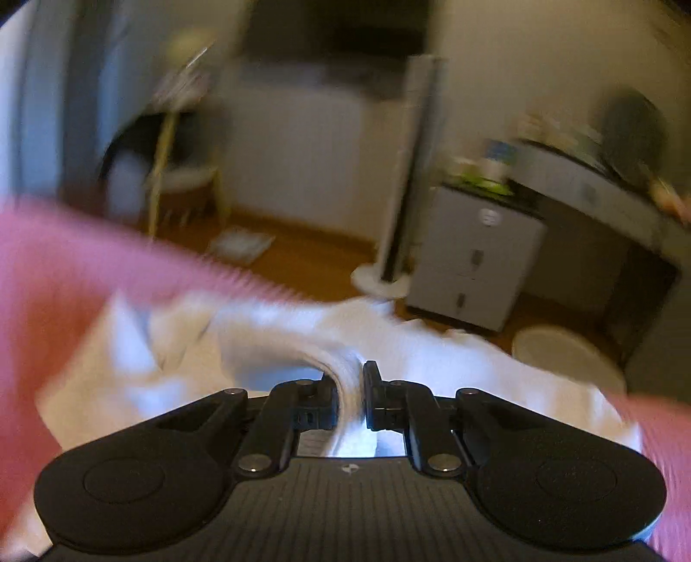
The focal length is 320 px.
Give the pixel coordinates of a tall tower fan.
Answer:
[410, 173]

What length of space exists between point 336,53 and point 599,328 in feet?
6.316

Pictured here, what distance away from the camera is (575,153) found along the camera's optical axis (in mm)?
975

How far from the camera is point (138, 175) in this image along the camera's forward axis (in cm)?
141.3

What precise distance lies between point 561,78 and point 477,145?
540 millimetres

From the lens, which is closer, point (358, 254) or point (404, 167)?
point (404, 167)

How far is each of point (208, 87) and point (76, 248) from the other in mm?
1303

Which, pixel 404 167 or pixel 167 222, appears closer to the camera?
pixel 404 167

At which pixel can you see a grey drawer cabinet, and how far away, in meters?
[475,255], 1.053 meters

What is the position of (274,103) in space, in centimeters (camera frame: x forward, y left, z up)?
(141.5, 39.2, 97.0)

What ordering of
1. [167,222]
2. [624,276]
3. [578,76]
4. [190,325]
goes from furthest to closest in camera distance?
[167,222]
[624,276]
[578,76]
[190,325]

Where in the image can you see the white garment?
(346, 368)

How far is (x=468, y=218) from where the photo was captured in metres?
1.003

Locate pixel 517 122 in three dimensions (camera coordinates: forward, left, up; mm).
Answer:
(1092, -705, 725)

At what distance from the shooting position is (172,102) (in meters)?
1.147

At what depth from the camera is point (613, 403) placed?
24.4 centimetres

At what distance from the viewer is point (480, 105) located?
1.112 m

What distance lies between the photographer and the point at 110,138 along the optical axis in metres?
1.704

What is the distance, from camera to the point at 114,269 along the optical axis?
0.961 feet

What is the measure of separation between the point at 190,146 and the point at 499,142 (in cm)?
162.5
